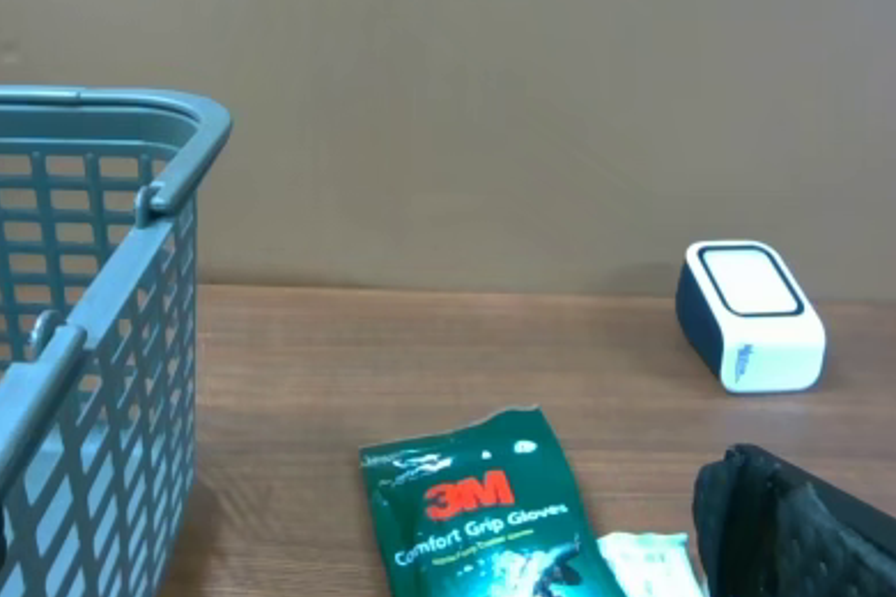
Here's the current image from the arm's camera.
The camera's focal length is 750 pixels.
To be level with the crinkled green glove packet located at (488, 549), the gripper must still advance 24.3 centimetres.
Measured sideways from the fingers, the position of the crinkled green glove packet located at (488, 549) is 7.7 centimetres right.
